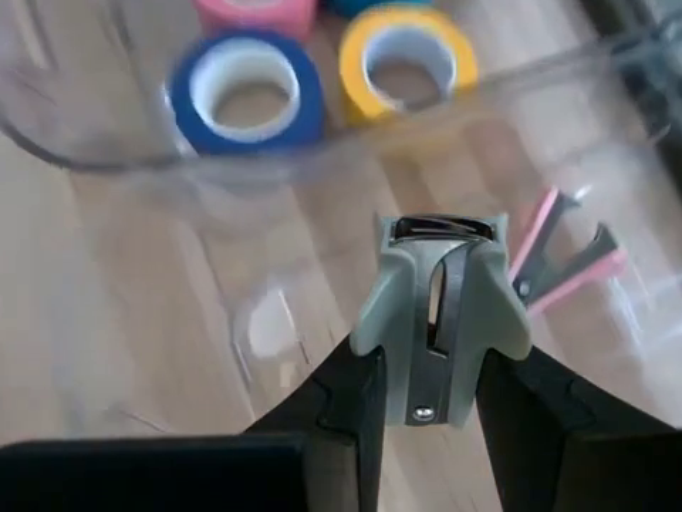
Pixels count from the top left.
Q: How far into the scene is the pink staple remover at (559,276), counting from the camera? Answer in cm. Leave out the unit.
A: 19.6
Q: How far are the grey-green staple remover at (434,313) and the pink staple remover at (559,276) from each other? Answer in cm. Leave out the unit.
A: 12.9
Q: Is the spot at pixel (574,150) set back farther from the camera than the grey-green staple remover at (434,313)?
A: Yes.
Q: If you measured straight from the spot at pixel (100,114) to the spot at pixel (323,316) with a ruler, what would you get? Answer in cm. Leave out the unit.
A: 14.1
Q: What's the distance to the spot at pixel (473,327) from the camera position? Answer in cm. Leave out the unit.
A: 8.9
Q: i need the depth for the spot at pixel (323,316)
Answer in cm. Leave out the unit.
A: 21.0
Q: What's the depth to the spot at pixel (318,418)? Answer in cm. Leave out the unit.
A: 6.2
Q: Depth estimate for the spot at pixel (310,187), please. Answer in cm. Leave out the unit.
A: 22.1
